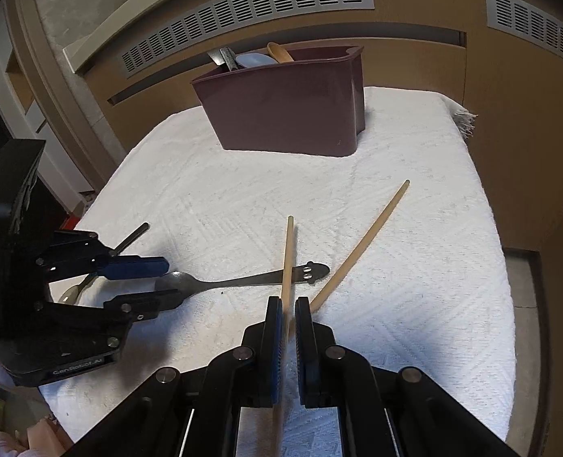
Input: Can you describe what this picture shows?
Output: Black robot grippers reach over a white-covered surface with two thin wooden sticks, a dark grey spoon, another utensil and a maroon container holding more utensils.
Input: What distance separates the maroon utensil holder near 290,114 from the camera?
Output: It's 22.8 centimetres away.
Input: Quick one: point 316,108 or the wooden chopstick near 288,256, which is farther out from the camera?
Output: Point 316,108 is farther.
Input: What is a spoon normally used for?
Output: Eating, stirring or scooping food
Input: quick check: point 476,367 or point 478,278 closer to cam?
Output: Point 476,367.
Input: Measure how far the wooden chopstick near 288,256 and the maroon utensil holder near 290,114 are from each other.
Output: Roughly 14.3 centimetres in a straight line.
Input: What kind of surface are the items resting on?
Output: A white cloth-like covering
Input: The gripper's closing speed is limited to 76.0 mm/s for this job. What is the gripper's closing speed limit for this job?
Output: The closing speed limit is 76.0 mm/s.
